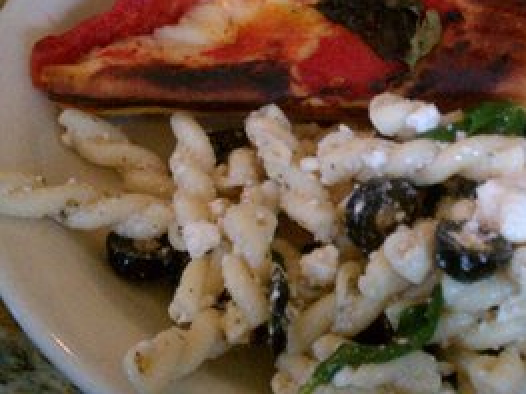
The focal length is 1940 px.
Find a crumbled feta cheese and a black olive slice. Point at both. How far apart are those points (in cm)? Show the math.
Crumbled feta cheese: at (523, 205), depth: about 46.3 cm
Black olive slice: at (381, 211), depth: about 47.5 cm
Difference across the image: about 3.4 cm
Depth difference = 47.5 - 46.3 = 1.2 cm
Total distance = sqrt(difference across the image^2 + depth difference^2) = sqrt(3.4^2 + 1.2^2) = 3.6 cm
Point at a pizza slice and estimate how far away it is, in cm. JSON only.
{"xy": [369, 11], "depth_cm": 53.7}
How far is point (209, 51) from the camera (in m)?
0.534
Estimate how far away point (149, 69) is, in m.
0.526
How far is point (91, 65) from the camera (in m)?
0.523
